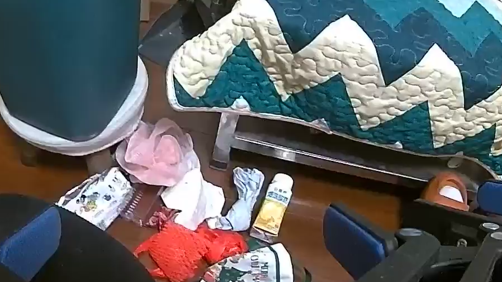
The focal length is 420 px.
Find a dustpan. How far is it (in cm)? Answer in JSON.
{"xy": [169, 26], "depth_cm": 105.8}
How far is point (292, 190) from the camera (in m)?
0.787
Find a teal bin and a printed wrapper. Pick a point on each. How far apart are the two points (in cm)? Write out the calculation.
Teal bin: pixel (55, 15), depth ≈ 44.2 cm
Printed wrapper: pixel (99, 196), depth ≈ 70.3 cm
Offset across the image ≈ 25.4 cm
Depth offset = 70.3 - 44.2 = 26.1 cm
Distance = √(offset across the image² + depth offset²) = √(25.4² + 26.1²) = 36.4 cm
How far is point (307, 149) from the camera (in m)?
0.754
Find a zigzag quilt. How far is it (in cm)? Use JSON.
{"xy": [365, 48], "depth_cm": 52.7}
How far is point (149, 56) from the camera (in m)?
1.015
